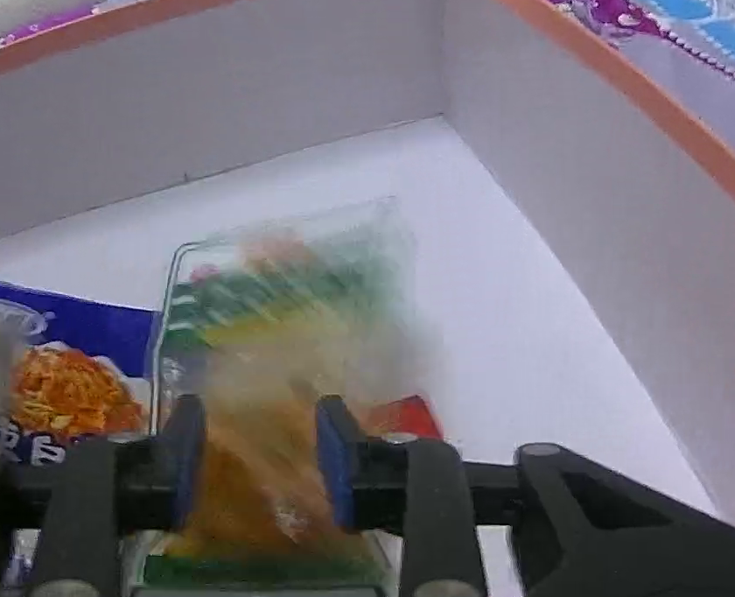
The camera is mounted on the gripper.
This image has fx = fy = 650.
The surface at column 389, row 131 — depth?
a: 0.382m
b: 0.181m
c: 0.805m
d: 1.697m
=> a
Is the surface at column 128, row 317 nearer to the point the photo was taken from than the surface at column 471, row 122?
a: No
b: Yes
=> b
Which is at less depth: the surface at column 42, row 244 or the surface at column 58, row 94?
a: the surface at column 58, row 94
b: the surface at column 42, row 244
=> a
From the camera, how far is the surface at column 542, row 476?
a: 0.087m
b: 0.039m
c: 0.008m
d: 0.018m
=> a
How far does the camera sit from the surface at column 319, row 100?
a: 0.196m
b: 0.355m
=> b
